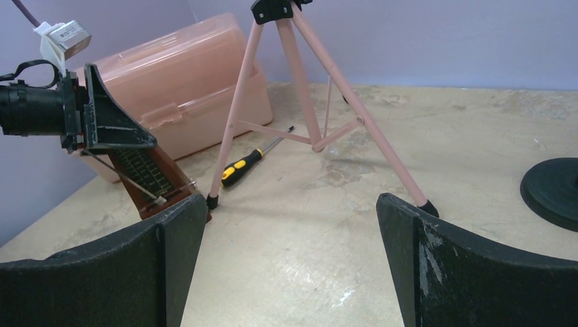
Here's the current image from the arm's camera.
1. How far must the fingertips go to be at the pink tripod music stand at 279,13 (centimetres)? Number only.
27.3
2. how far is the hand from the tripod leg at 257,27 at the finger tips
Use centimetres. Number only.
28.5
